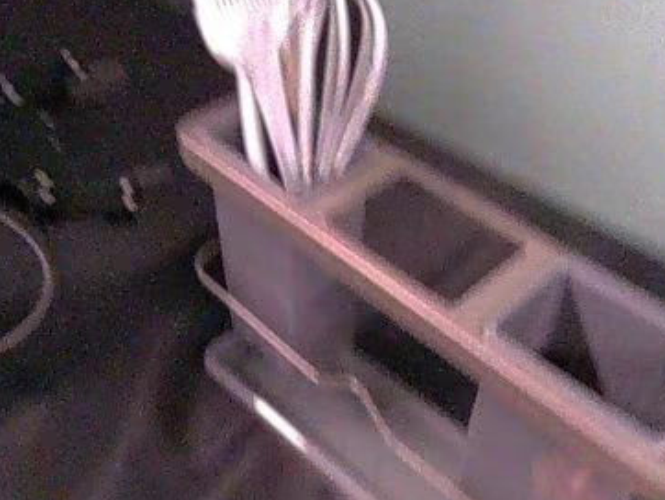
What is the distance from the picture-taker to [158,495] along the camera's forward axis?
0.357m

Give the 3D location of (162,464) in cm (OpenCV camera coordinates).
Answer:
(-8.8, 11.1, 36.9)

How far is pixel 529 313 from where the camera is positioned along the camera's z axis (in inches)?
9.98

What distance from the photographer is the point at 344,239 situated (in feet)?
0.860

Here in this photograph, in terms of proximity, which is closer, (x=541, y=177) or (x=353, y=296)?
(x=353, y=296)

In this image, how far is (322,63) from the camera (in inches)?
10.98

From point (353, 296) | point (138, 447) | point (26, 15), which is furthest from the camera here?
point (26, 15)

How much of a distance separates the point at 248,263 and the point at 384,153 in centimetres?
8.5

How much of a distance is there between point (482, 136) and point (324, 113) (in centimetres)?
71.3

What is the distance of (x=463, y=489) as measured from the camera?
292 mm

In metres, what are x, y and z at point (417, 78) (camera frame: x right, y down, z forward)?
(0.114, -0.229, 0.979)

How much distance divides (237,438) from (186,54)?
1.435 ft

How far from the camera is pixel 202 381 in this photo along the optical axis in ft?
1.337

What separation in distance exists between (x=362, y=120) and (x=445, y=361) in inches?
7.25

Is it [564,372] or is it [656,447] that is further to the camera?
[564,372]

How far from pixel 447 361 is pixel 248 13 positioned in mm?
234

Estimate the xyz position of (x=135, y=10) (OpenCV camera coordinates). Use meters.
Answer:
(-0.210, -0.254, 0.765)

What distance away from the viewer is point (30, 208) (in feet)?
1.221

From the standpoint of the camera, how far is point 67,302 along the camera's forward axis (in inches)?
17.58

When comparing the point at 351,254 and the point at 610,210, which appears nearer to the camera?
the point at 351,254

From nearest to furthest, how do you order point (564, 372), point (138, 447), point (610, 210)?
point (564, 372) < point (138, 447) < point (610, 210)

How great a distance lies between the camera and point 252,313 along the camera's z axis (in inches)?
14.21

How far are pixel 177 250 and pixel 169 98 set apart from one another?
0.206 m
